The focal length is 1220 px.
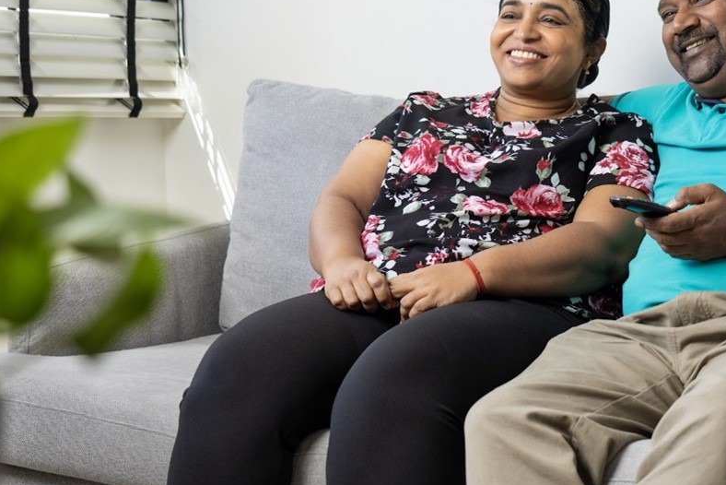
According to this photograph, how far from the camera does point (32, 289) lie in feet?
1.76

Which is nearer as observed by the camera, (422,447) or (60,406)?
(422,447)

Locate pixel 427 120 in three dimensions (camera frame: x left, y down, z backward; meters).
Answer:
(-0.11, -0.21, -2.08)

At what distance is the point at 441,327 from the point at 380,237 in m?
0.35

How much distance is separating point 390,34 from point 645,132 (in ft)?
3.11

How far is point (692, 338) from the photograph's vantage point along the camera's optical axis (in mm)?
1605

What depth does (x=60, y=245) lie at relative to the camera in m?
0.56

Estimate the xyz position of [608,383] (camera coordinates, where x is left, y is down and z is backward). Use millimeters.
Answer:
(-310, 177, -1530)

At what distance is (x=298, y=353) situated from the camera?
1.69m

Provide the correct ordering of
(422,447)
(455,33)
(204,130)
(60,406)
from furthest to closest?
(204,130)
(455,33)
(60,406)
(422,447)

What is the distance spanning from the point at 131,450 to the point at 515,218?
682 millimetres

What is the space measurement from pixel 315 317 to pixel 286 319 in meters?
0.04

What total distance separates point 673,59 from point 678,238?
1.42 ft

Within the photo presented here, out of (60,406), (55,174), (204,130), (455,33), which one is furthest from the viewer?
(204,130)

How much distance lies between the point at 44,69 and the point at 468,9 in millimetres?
1022

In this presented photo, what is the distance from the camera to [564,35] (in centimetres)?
206

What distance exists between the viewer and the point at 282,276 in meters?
2.27

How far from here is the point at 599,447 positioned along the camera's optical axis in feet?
4.76

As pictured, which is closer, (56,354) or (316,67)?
(56,354)

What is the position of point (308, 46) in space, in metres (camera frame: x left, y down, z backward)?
(0.13, -0.47, -2.95)

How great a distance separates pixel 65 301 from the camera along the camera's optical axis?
2.16 meters

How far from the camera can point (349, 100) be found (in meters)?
2.37
